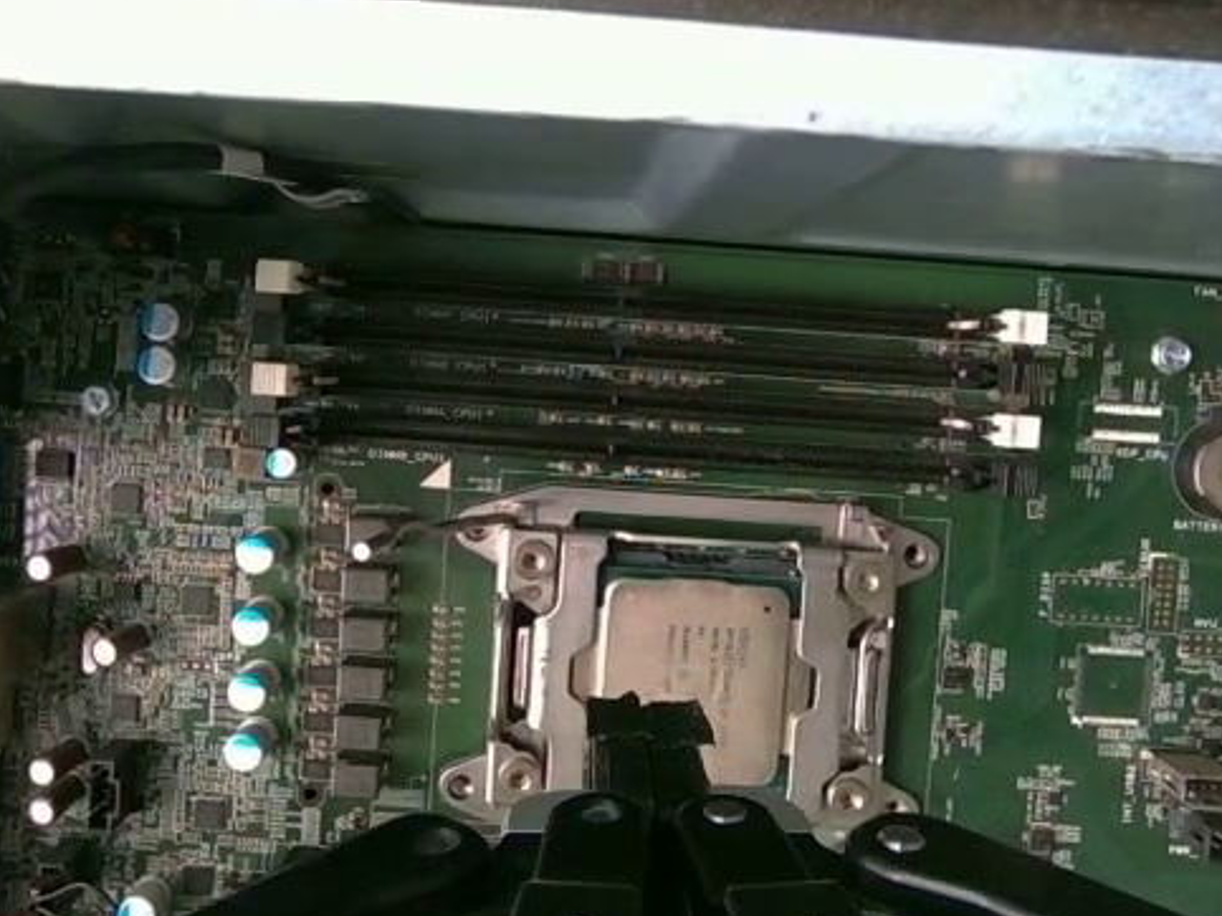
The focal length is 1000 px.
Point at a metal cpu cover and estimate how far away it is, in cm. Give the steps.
Location: (747, 646)
Edge pixels: (494, 650), (885, 673)
Size in the image = √((885 - 494)² + (673 - 650)²) = 392 px
True size ≈ 8.1 cm
Distance from the camera = focal length · true size / size in the image = 1000 · 8.1 / 392 = 20.7 cm
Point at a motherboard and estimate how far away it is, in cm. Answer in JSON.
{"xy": [982, 545], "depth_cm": 21.4}
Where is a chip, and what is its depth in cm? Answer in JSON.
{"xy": [213, 810], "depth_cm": 21.3}
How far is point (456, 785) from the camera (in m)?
0.215
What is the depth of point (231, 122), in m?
0.149
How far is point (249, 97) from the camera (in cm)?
6.5
